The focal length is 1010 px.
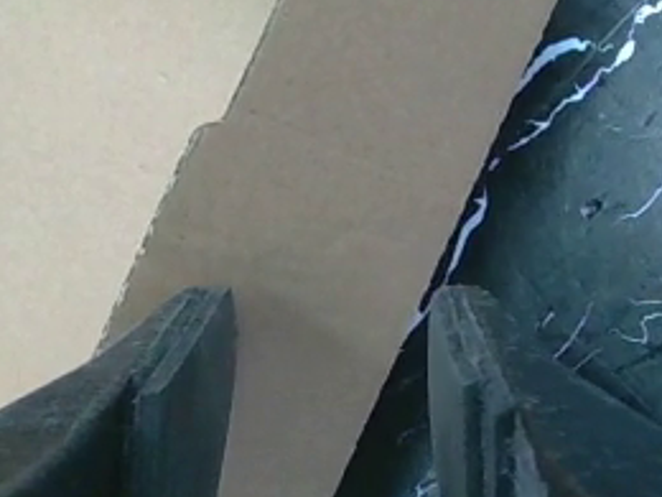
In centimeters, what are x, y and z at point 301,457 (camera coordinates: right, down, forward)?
(-0.5, 3.5, 17.4)

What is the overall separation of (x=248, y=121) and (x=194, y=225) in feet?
0.059

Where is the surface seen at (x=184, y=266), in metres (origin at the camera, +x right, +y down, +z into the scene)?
(-0.022, 0.003, 0.156)

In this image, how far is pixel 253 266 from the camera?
0.159 metres

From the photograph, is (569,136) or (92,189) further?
(92,189)

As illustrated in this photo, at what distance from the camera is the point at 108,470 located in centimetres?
8.9

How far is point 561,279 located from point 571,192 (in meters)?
0.019

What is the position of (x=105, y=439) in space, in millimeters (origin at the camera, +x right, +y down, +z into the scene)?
(-20, 17, 91)

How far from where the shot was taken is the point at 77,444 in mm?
86

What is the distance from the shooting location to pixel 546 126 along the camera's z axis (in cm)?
22.1

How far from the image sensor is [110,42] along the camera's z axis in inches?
10.47

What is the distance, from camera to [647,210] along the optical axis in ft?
0.691

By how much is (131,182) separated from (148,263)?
0.111m

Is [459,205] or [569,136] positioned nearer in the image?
[459,205]

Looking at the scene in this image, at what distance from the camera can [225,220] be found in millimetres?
155

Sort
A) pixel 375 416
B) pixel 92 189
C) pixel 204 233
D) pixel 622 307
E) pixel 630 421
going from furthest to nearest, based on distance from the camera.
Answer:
pixel 92 189 > pixel 375 416 > pixel 622 307 > pixel 204 233 > pixel 630 421

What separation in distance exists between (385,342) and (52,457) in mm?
96

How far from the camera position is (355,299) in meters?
0.168

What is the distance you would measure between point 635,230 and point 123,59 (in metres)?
0.138

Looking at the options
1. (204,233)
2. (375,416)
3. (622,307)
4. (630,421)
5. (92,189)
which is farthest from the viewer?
(92,189)

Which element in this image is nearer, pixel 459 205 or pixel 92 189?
pixel 459 205

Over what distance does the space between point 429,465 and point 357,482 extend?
0.018 meters

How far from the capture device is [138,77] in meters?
0.262
